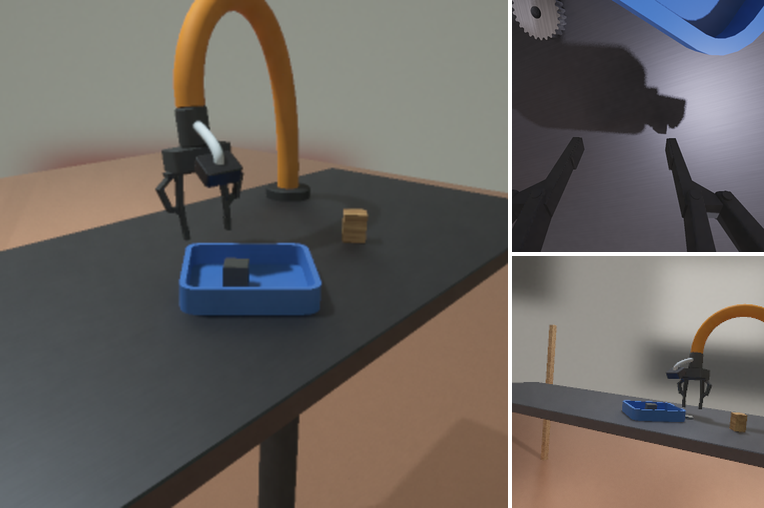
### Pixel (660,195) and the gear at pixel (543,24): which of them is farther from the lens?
pixel (660,195)

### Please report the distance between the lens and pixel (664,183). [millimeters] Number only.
163

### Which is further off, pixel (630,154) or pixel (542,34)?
pixel (630,154)

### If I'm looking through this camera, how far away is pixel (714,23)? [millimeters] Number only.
97

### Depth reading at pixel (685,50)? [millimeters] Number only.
108

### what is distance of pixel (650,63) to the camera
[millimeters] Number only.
113

